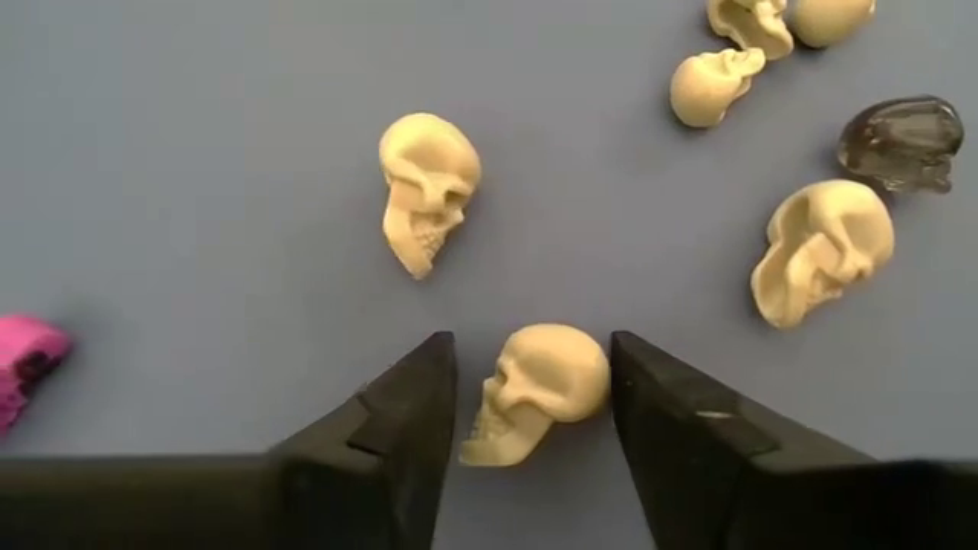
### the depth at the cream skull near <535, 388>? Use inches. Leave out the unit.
3.6

